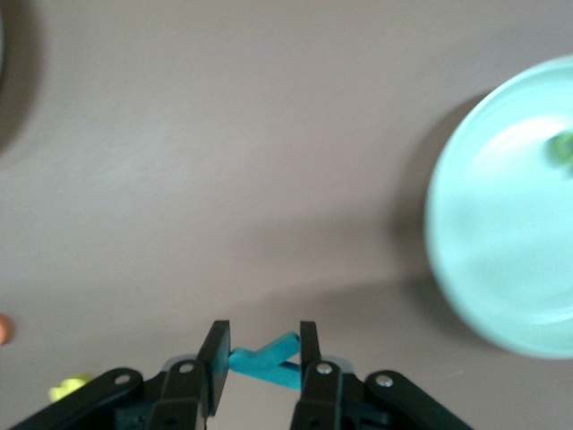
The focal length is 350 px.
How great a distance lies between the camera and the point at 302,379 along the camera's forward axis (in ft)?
0.403

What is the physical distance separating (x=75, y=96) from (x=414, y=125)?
0.240 m

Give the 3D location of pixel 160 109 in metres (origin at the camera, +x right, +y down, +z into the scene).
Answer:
(-0.090, -0.075, 0.243)

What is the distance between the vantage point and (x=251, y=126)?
246 mm

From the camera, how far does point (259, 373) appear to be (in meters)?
0.151

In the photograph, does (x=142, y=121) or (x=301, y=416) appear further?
(x=142, y=121)

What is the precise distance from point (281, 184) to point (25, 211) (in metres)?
0.185

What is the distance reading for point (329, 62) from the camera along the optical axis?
243 mm

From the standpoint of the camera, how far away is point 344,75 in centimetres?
24.4

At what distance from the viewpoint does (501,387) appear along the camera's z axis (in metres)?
0.266

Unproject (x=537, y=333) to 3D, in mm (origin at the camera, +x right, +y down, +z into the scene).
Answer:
(179, 85, 247)

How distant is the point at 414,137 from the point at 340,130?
5.4cm

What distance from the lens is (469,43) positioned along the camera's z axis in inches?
9.61

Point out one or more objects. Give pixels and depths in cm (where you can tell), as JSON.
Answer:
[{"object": "dark green letter", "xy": [563, 146]}, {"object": "yellow letter", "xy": [67, 388]}, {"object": "green plate", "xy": [501, 225], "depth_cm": 24.8}, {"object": "bare brown table", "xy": [225, 161], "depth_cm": 24.8}]

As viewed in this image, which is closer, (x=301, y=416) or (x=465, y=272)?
(x=301, y=416)

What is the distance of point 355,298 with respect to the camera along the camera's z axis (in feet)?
0.847

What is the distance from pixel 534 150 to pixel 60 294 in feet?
1.176
